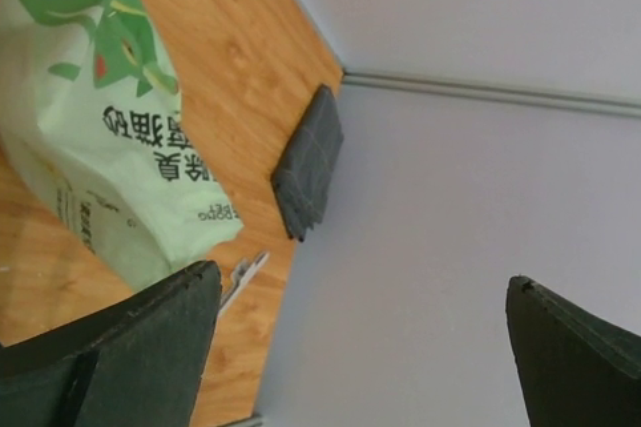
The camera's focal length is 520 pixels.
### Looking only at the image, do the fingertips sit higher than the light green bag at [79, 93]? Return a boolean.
False.

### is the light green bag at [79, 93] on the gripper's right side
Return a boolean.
false

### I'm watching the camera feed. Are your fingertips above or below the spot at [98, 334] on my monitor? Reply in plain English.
The fingertips appear above the spot at [98, 334] in the image.

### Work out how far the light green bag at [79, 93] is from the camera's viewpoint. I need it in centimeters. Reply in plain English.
34.6 cm.

